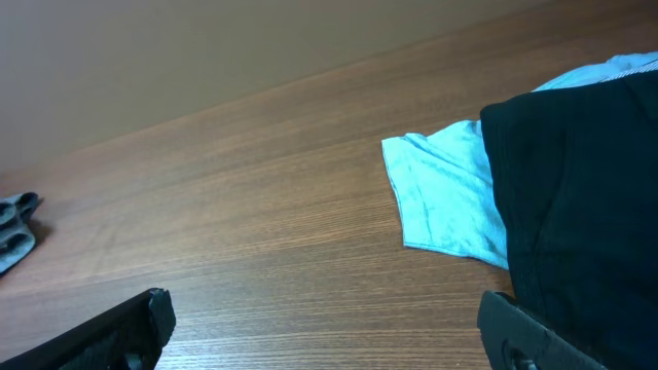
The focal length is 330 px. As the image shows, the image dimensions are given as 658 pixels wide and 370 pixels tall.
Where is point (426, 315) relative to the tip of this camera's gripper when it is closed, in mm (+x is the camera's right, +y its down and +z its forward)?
(70, 57, 137)

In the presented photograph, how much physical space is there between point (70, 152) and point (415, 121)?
74.9cm

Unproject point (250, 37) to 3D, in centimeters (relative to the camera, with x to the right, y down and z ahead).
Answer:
(-12.5, -24.2, 55.0)

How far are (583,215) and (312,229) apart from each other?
214 mm

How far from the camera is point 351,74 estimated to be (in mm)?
547

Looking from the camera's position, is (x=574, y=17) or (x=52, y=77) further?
(x=52, y=77)

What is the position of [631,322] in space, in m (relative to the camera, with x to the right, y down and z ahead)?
(0.162, 0.073, 0.175)

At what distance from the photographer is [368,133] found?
413mm

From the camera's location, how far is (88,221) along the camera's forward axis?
48.2 cm

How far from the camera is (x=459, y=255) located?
25.5 cm

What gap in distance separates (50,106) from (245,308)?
65.3 centimetres

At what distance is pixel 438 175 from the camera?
316 mm

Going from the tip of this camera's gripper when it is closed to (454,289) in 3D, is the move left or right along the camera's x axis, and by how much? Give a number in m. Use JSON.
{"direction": "right", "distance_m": 0.093}

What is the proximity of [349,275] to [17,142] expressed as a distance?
832mm

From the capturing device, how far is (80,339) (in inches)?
2.45

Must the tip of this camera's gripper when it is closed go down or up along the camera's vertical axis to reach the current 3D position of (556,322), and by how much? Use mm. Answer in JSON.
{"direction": "down", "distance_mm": 45}

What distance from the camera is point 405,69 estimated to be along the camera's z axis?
50.2 cm

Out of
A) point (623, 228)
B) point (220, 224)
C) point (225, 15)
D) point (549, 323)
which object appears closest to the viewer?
point (549, 323)

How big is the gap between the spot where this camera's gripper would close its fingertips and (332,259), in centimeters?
20.0

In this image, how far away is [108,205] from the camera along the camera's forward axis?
0.499 metres

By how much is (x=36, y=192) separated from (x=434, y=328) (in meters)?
0.747

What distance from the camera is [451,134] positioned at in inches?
13.80

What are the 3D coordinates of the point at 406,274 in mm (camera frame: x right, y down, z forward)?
(63, 71, 259)

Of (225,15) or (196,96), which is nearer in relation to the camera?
(225,15)

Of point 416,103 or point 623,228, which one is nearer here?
point 623,228

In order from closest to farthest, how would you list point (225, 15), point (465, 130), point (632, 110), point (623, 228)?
point (623, 228) → point (632, 110) → point (465, 130) → point (225, 15)

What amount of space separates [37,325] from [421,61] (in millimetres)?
585
